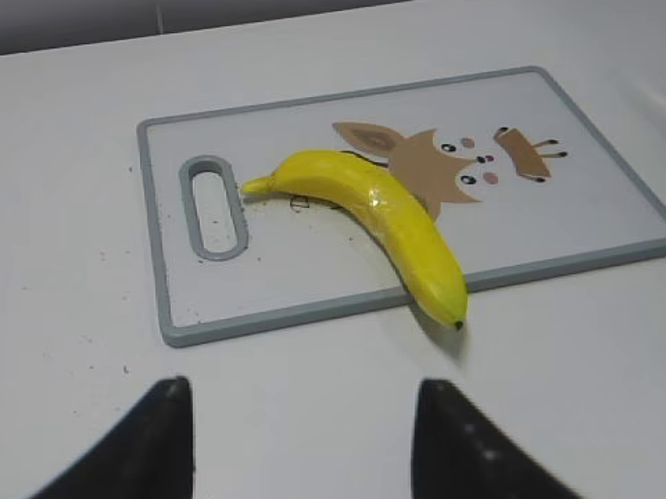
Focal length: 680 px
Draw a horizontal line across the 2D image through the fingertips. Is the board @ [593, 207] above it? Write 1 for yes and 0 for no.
1
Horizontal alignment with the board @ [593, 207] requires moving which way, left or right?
right
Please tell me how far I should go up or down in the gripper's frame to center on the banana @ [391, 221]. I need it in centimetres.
7.1 cm down
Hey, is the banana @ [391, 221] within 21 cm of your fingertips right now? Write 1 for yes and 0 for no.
0
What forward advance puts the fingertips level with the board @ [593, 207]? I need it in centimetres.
38.3 cm
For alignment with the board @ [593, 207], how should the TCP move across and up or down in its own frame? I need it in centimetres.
21.9 cm right / 7.9 cm down
